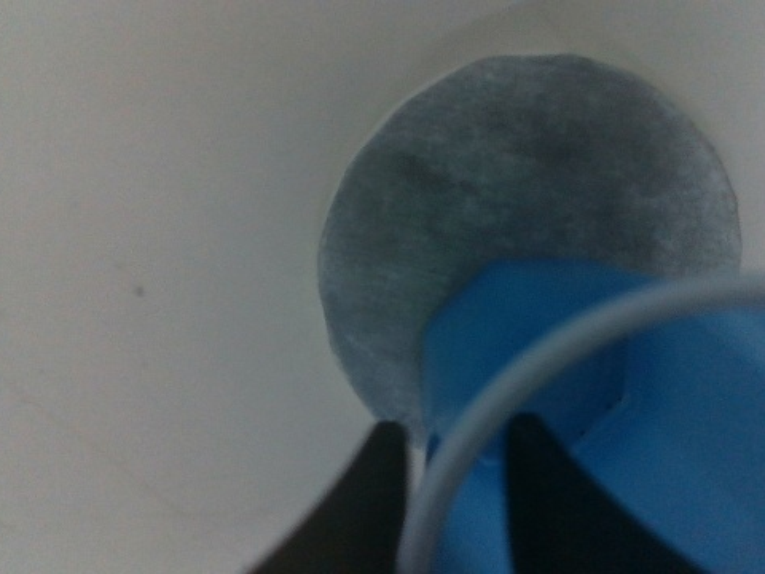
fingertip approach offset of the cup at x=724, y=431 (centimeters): 4
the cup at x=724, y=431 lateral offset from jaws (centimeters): right by 6
